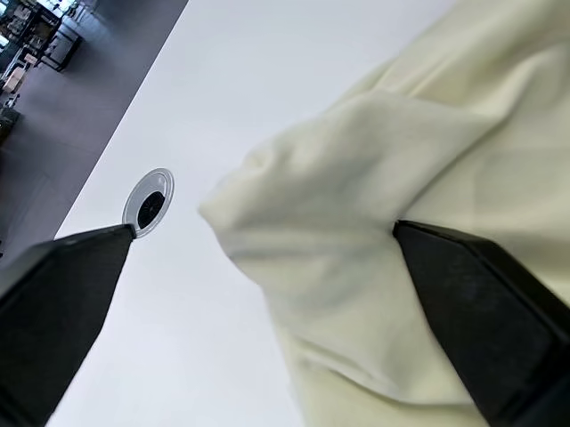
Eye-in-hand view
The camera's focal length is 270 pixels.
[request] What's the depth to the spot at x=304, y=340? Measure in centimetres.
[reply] Roughly 10.7 centimetres.
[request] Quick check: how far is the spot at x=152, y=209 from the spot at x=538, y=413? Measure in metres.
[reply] Roughly 0.254 metres.
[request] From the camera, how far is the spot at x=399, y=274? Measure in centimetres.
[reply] Roughly 8.4 centimetres.
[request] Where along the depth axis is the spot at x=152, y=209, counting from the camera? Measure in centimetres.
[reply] Roughly 23.7 centimetres.
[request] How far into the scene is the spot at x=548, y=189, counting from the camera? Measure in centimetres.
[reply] Roughly 9.1 centimetres.
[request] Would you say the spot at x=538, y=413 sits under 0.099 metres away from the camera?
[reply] Yes.
